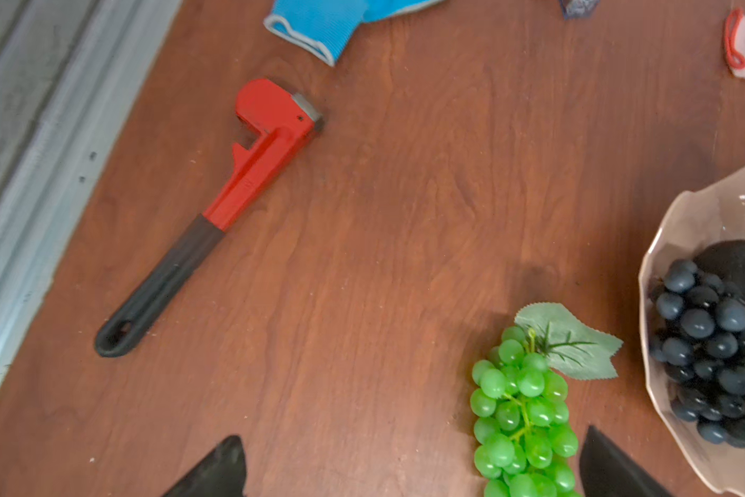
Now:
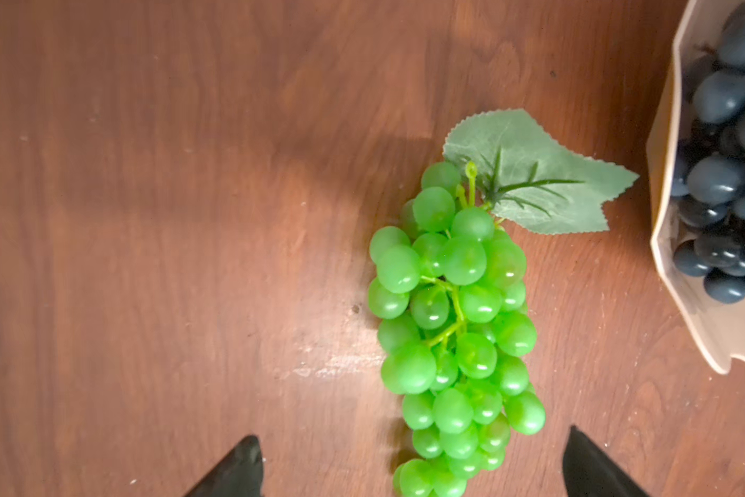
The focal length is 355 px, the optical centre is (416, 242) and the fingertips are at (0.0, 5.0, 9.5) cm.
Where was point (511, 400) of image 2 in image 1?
[563, 495]
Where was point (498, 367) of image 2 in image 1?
[553, 463]
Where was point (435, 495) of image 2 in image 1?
out of view
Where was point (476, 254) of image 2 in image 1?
[538, 378]
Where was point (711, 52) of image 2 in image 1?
[662, 282]
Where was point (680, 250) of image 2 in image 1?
[674, 402]
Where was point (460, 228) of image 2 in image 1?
[527, 364]
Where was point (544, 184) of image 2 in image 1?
[576, 344]
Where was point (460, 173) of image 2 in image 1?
[525, 333]
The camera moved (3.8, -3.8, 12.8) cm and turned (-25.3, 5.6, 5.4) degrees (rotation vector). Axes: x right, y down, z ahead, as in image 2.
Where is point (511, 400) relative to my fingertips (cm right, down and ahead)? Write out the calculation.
Same point in image 1: (563, 495)
Lens distortion: small, but non-square pixels can throw off triangulation
Depth ≈ 17.2 cm
Right of the camera ≈ 4.6 cm
Down from the camera ≈ 7.2 cm
From the fingertips = (right, down, depth) − fingertips = (4.6, 7.2, 17.2) − (0.0, 5.0, 9.5) = (4.6, 2.2, 7.7) cm
Between the fingers? no
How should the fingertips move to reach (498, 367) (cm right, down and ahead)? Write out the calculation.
Same point in image 1: (553, 463)
Lens distortion: small, but non-square pixels can throw off triangulation
Depth ≈ 16.8 cm
Right of the camera ≈ 3.9 cm
Down from the camera ≈ 5.5 cm
From the fingertips = (right, down, depth) − fingertips = (3.9, 5.5, 16.8) − (0.0, 5.0, 9.5) = (3.9, 0.5, 7.3) cm
Between the fingers? no
